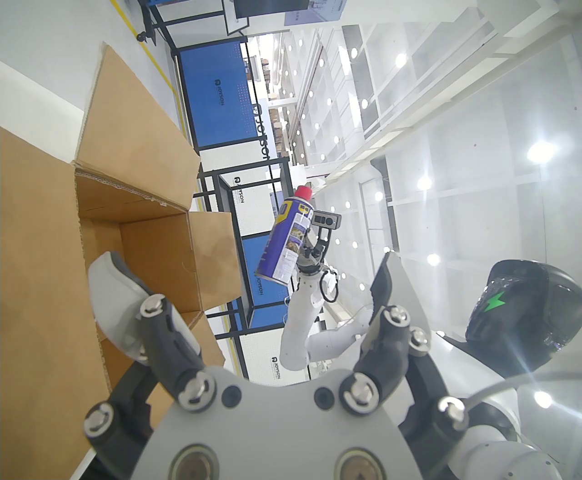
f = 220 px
Is the spot at (409, 243) farther from the camera than the spot at (318, 256)? Write 1 for yes and 0 for no.
1
Measure the spot at (409, 243) to the spot at (425, 269), straight line. (in feet)
About 2.0 feet.
distance from camera to the spot at (257, 122)? (in feet)
About 11.2 feet.
Camera-to-spot at (446, 303) range? (in feet)
About 13.7 feet.
Tell me how far into the scene the spot at (425, 269) sits, measured from the camera. (in feet)
About 14.6 feet.
